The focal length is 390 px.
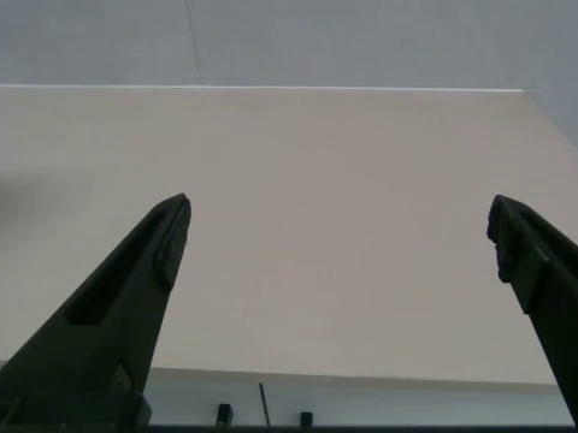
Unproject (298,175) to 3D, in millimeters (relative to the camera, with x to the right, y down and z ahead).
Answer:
(13, -53, 512)

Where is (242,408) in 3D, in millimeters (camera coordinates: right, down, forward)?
(-44, 188, 387)

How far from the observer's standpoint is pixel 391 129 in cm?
59.2

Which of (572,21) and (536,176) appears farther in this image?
(572,21)

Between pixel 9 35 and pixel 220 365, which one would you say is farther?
pixel 9 35

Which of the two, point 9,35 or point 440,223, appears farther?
point 9,35

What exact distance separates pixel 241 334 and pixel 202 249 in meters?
0.113

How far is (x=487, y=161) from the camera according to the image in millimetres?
524

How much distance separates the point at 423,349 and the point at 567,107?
70.3cm

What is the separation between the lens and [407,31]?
686mm

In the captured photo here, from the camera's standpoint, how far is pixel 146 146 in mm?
576

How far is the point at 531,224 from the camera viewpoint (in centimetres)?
9.9

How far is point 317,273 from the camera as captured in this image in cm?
39.6

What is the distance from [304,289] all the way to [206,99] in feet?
1.407

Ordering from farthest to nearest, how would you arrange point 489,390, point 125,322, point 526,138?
point 526,138
point 489,390
point 125,322

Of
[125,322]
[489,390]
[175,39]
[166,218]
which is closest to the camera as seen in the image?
[125,322]

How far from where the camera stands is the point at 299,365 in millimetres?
327

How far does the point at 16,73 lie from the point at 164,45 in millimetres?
315

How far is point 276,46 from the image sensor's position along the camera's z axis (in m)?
0.727

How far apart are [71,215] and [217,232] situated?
176 mm

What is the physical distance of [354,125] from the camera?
0.600 m

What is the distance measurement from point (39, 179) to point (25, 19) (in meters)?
0.400

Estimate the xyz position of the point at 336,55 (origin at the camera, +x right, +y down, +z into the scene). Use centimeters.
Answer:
(9.0, -29.9, 72.8)
